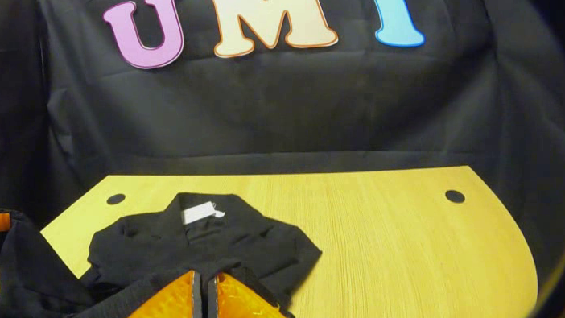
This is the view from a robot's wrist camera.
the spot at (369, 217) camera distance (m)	0.488
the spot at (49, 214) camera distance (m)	0.704
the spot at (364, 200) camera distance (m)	0.543
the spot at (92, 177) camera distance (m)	0.882
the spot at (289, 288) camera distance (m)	0.319
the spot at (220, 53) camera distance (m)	0.733
